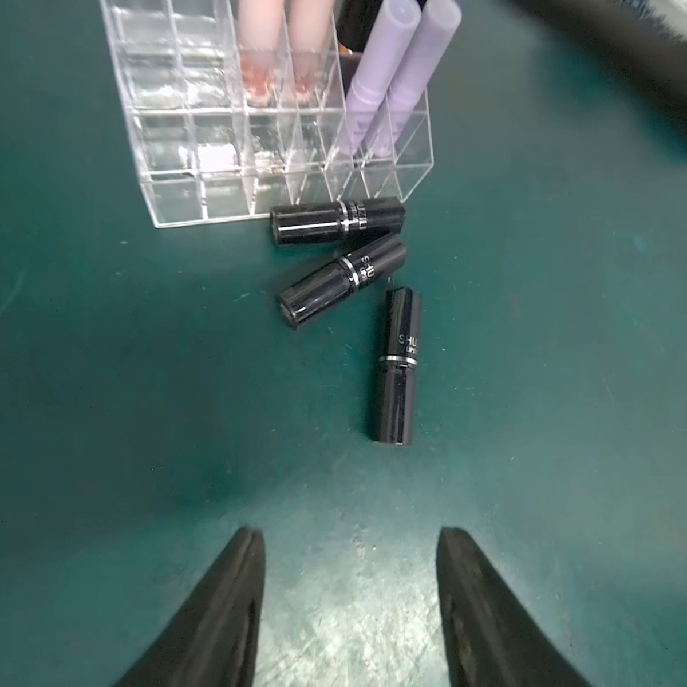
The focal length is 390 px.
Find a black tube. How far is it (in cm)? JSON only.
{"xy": [348, 273], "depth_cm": 20.0}
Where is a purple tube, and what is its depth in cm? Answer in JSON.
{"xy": [375, 67], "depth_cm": 16.9}
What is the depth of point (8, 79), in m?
0.18
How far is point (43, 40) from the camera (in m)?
0.19
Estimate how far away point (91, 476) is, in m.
0.16
